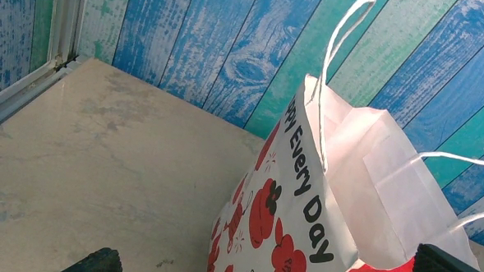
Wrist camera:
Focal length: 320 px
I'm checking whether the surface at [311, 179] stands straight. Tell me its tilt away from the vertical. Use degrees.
1
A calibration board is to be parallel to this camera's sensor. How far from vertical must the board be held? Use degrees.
35
